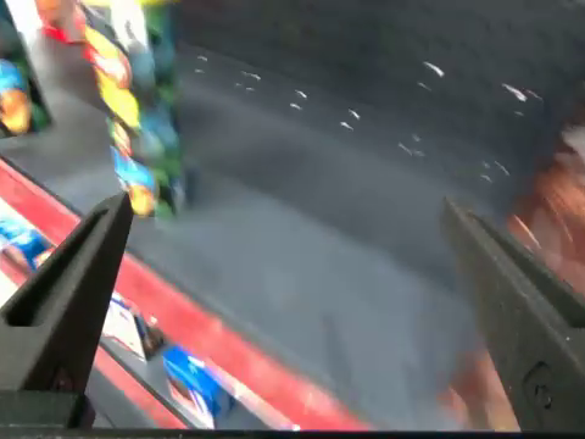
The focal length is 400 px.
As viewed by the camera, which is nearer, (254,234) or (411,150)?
(254,234)

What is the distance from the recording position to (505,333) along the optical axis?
0.315ft

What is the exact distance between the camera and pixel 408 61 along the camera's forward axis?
480mm

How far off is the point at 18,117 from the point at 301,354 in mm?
330

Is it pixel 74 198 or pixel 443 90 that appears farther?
pixel 443 90

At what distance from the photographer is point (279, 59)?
56.8 centimetres

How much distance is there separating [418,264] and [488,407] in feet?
0.47

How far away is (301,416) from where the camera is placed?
0.30 metres

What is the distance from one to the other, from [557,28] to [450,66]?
0.10 m

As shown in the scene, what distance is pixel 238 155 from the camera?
47.1 cm

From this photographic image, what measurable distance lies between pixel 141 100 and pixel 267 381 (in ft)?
0.78

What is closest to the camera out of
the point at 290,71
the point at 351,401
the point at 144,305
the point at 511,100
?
the point at 351,401

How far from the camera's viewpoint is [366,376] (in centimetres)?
30.0

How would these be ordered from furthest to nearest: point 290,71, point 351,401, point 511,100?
point 290,71 > point 511,100 > point 351,401

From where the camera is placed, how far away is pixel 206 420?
0.61m

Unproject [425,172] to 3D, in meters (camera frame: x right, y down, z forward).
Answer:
(0.153, -0.055, 0.475)

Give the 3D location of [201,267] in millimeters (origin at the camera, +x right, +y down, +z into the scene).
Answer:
(-83, 44, 356)

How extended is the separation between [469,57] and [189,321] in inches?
15.87

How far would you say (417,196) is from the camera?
446mm

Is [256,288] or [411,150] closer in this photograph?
[256,288]

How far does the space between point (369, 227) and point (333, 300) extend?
0.10 m

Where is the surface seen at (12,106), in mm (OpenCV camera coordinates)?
(-255, -103, 340)

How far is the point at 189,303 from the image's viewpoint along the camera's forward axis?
0.33m
